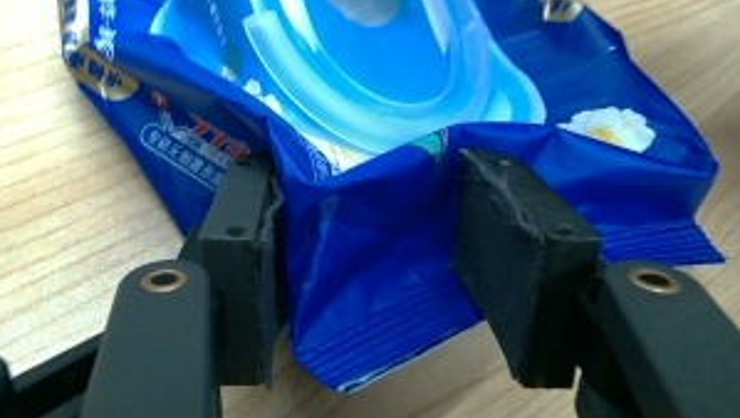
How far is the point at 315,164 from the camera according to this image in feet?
0.285

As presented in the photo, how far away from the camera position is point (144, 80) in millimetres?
104

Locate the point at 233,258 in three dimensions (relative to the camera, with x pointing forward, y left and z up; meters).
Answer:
(0.070, 0.018, -0.007)

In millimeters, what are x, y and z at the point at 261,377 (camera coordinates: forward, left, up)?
(74, 15, -23)

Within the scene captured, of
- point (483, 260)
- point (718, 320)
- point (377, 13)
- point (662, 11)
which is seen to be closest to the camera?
point (718, 320)

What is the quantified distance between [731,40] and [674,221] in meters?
0.142

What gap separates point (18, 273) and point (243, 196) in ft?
0.202

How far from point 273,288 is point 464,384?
2.30 inches

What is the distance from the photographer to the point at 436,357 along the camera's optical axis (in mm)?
120

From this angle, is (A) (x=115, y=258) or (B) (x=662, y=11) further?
(B) (x=662, y=11)

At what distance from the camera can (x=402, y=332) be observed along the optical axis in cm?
8.7

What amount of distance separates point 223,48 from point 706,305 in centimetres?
9.6

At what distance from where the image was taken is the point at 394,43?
0.132m

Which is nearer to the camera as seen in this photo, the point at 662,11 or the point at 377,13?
the point at 377,13

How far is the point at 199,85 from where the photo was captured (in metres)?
0.095

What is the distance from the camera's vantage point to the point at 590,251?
0.073 metres

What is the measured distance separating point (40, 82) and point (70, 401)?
0.334 ft

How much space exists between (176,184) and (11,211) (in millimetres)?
44

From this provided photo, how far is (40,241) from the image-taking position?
11.0 centimetres

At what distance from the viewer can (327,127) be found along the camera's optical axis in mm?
103

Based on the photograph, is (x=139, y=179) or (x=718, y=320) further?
(x=139, y=179)

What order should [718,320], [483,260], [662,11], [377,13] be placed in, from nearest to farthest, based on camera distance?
[718,320] → [483,260] → [377,13] → [662,11]

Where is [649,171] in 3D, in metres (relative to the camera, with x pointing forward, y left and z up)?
(0.107, -0.052, 0.007)
